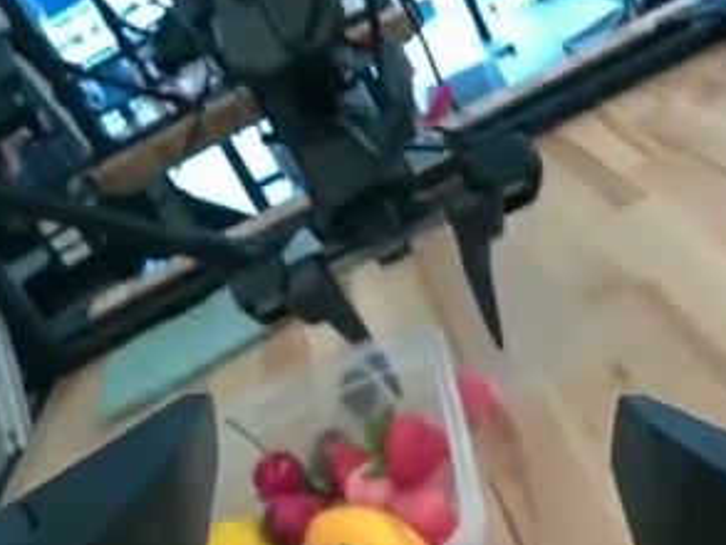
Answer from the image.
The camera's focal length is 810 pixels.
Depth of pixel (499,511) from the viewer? 37.3 cm
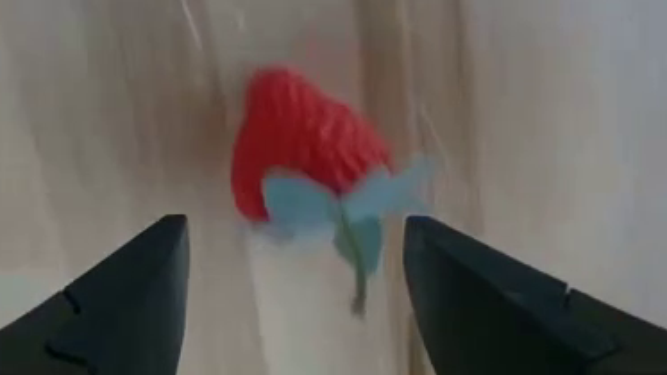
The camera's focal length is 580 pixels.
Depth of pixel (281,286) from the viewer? 14.4 cm
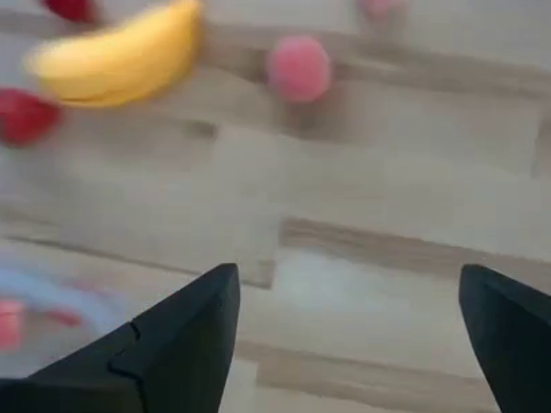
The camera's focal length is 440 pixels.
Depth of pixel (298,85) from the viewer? 22.4 cm
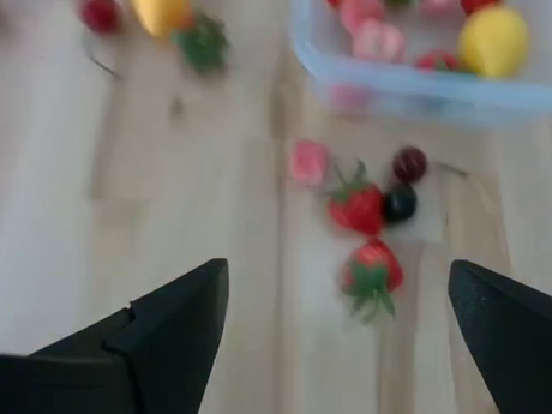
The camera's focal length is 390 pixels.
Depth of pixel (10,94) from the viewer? 26.6 cm
